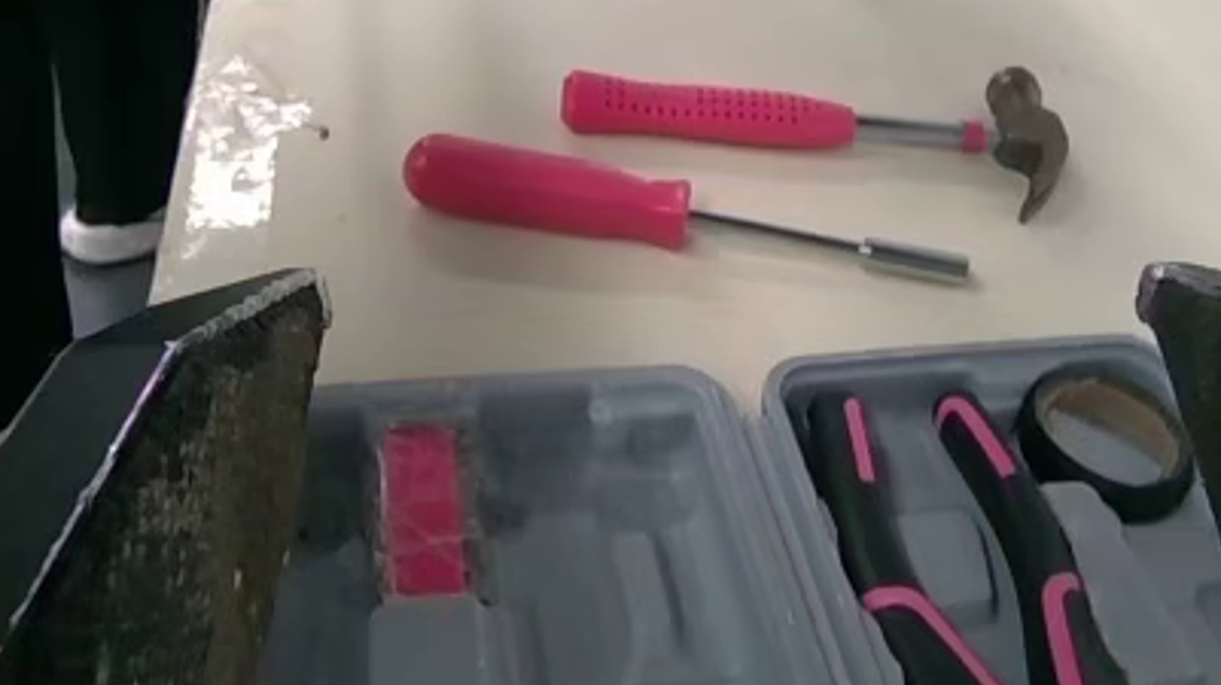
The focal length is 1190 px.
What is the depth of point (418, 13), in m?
0.46
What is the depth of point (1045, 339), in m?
0.32
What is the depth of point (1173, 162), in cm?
43.2
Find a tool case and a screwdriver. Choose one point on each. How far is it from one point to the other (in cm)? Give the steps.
Tool case: at (671, 674), depth ≈ 24.1 cm
Screwdriver: at (455, 175), depth ≈ 36.0 cm
Gap across the image ≈ 12.3 cm
Depth gap = 36.0 - 24.1 = 11.9 cm
Distance = √(gap across the image² + depth gap²) = √(12.3² + 11.9²) = 17.1 cm
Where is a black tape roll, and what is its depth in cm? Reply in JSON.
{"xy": [1085, 394], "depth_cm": 31.3}
